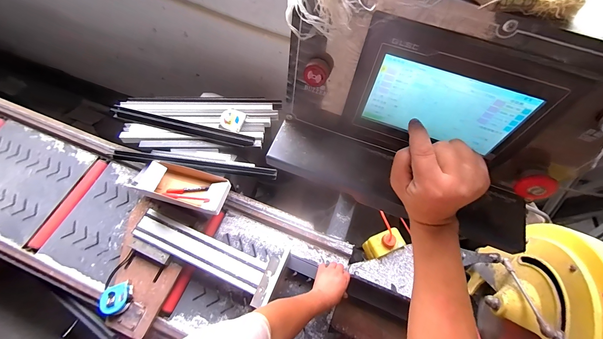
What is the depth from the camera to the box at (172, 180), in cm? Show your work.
Edge pixels: (138, 173), (226, 199)
True span across the view ~ 24.7 cm
Span in the image = sqrt((226 - 138)**2 + (199 - 173)**2) = 92 px
Focal length ~ 270 px
Distance from the camera = focal length * true span / span in the image = 270 * 24.7 / 92 = 72.5 cm
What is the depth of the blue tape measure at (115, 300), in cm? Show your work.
Edge pixels: (115, 284), (115, 315)
True span across the view ~ 7.7 cm
Span in the image = 315 - 284 = 31 px
Distance from the camera = focal length * true span / span in the image = 270 * 7.7 / 31 = 67.1 cm
